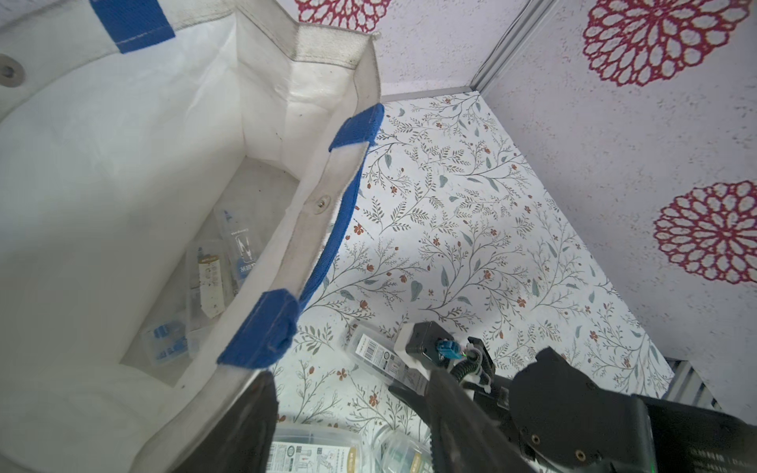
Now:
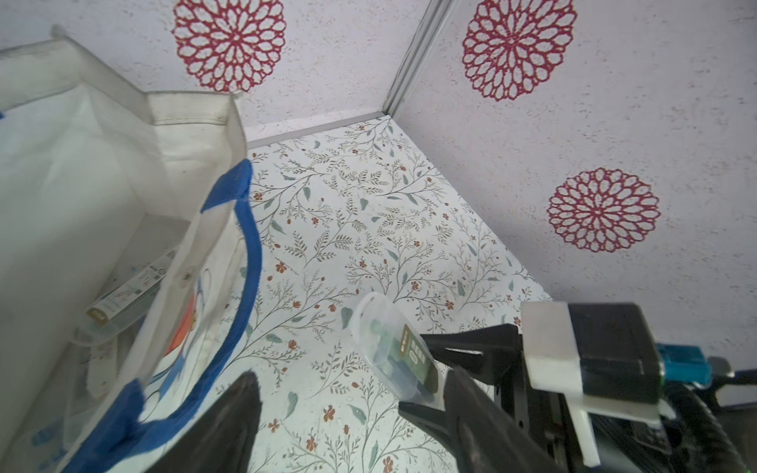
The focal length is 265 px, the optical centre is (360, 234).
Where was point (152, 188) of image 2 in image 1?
[263, 130]
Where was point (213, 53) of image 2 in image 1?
[325, 1]
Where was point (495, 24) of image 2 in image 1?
out of view
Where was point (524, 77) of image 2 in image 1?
[665, 59]
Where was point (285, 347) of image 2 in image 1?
[357, 305]
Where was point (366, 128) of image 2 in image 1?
[452, 102]
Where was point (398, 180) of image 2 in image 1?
[480, 162]
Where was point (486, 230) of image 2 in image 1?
[571, 232]
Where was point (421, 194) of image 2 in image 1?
[504, 181]
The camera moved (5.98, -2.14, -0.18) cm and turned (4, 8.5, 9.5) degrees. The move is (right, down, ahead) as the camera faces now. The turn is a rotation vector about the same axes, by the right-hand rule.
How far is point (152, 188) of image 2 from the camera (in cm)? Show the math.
Same point in image 1: (263, 130)
Lens distortion: small
With the camera's turn undone = (263, 130) rotated by (-4, -8.5, -9.5) degrees = (203, 165)
Shift in x = 203 - 152 = 51 px
Pixels from centre = 203 - 360 = -157 px
Depth = (focal length × move right - pixels from centre × move ahead) / shift = (265 × 5.98 - (-157) × (-0.18)) / 51 = (1584.7 - 28.26) / 51 = 1556.44 / 51 = 30.5 cm
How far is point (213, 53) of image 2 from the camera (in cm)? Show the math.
Same point in image 1: (325, 1)
Lens distortion: small, but non-square pixels can throw off triangulation
Estimated depth ≈ 37.8 cm
